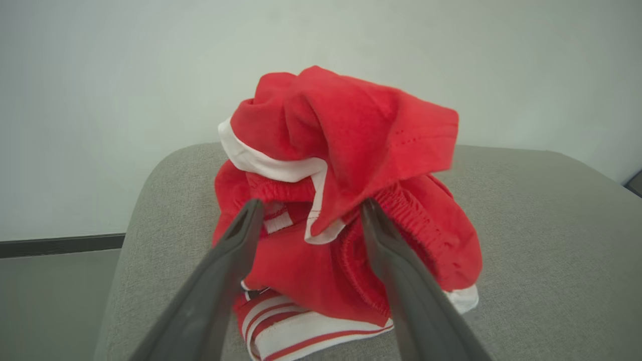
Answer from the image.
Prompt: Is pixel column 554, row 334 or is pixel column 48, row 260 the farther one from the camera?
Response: Pixel column 48, row 260, by depth.

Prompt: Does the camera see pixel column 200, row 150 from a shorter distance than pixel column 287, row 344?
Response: No

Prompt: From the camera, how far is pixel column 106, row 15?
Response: Pixel column 106, row 15 sits about 294 millimeters away.

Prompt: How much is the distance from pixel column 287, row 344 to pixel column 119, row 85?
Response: Around 434 millimeters.

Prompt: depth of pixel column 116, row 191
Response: That's 480 millimeters.

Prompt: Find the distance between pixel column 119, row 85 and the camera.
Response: 354 millimeters.

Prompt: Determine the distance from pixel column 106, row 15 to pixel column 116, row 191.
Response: ~317 millimeters

